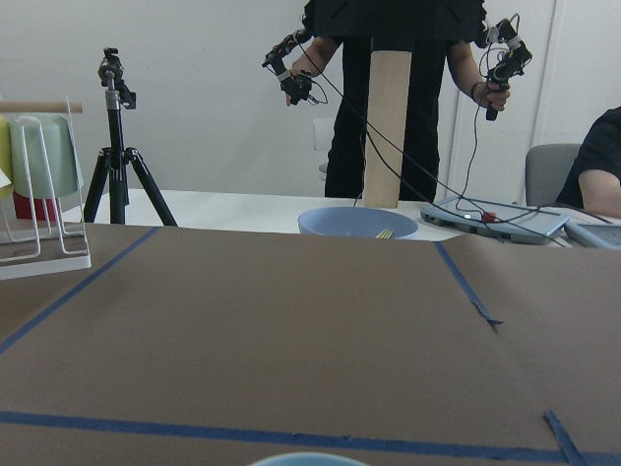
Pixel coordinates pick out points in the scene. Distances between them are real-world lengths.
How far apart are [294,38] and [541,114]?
66.10 inches

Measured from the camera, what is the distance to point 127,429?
27.9 cm

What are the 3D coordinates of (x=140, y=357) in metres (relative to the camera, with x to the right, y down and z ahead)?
(-0.131, 0.095, 0.352)

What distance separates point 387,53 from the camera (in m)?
1.123

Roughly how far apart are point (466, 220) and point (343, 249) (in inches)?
20.83

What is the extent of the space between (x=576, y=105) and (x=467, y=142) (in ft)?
1.843

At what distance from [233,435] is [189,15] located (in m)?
2.381

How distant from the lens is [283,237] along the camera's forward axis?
63.5cm

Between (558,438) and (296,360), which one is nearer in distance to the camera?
(558,438)

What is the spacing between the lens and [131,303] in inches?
17.09

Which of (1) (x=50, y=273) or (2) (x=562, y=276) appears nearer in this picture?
(1) (x=50, y=273)

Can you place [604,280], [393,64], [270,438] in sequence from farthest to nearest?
[393,64] → [604,280] → [270,438]

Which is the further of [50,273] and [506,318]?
[50,273]

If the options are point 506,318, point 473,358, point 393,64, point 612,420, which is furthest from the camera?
point 393,64

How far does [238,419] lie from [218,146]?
7.493ft

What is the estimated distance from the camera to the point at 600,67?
2.275m

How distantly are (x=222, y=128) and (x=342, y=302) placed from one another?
6.982ft

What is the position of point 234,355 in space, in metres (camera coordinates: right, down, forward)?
(-0.059, 0.096, 0.358)

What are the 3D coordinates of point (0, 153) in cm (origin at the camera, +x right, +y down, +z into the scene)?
(-33.0, -8.5, 48.6)

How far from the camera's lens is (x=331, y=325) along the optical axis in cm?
40.7

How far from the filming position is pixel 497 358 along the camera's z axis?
36.8 centimetres

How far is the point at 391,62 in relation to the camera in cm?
112.8

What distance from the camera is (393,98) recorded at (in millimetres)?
1151
